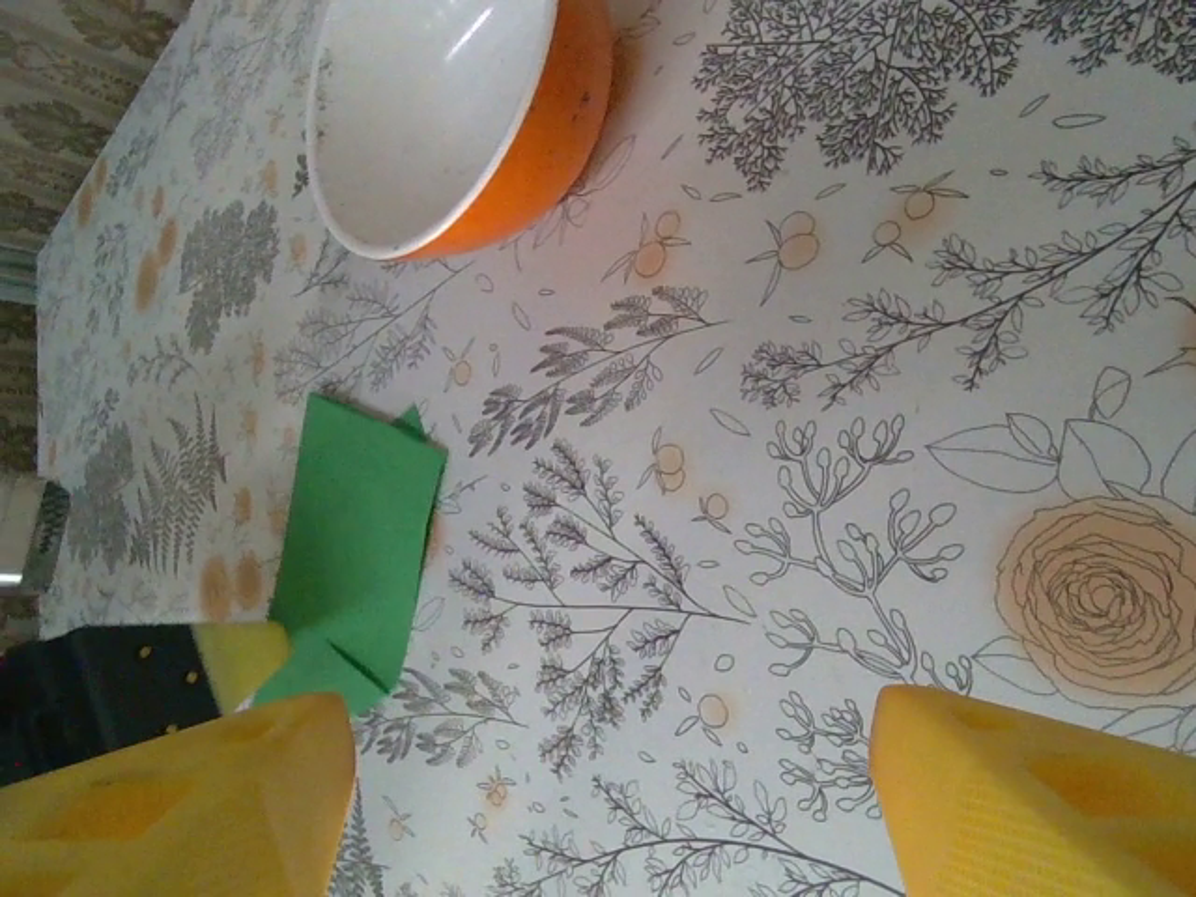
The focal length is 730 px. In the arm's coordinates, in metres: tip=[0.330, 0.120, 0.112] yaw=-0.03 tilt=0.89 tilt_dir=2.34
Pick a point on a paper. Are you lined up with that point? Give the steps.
Paper: at (357, 533)
Where the gripper would land if it went straight down: (892, 642)
Gap right in the picture ≈ -0.219 m
Gap up in the picture ≈ 0.029 m
Picture right, in the arm's axes = (cos(yaw), sin(yaw)) = (cos(-0.03), sin(-0.03)) = (1.000, -0.030)
Picture up, in the arm's axes = (-sin(yaw), cos(yaw)) = (0.030, 1.000)
Move = gap right × picture right + gap up × picture up = -0.219 × (1.000, -0.030) + 0.029 × (0.030, 1.000) = (-0.218, 0.036) m
Target = tip + move = (0.330, 0.120) + (-0.218, 0.036) = (0.112, 0.156) m
Distance to move = √((-0.218)² + 0.036²) = 0.221 m
Lined up (within 0.02 m)? 0.221 ≥ 0.02, so no
